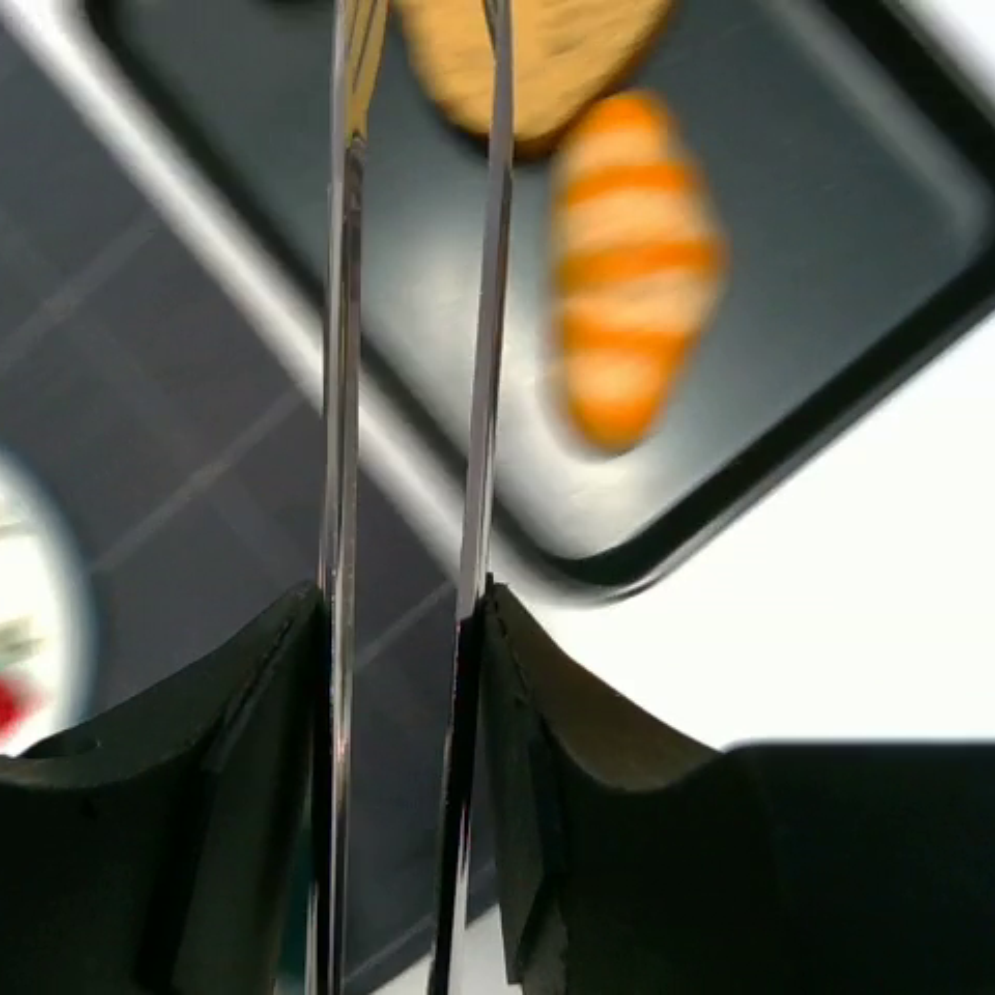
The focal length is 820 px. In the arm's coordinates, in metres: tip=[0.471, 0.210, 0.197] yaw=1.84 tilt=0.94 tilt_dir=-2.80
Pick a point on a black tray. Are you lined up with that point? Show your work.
Black tray: at (879, 206)
Going straight down, the gripper lands at: (461, 574)
Error right in the picture: about 0.161 m
Error up in the picture: about 0.143 m
Picture right, in the arm's axes = (cos(yaw), sin(yaw)) = (cos(1.84), sin(1.84)) = (-0.266, 0.964)
Picture up, in the arm's axes = (-sin(yaw), cos(yaw)) = (-0.964, -0.266)
Move = error right * picture right + error up * picture up = 0.161 * (-0.266, 0.964) + 0.143 * (-0.964, -0.266) = (-0.181, 0.117) m
Goal = tip + move = (0.471, 0.210) + (-0.181, 0.117) = (0.290, 0.327) m
Length of the move = sqrt((-0.181)^2 + 0.117^2) = 0.216 m
Lined up (within 0.02 m)? 0.216 >= 0.02, so no
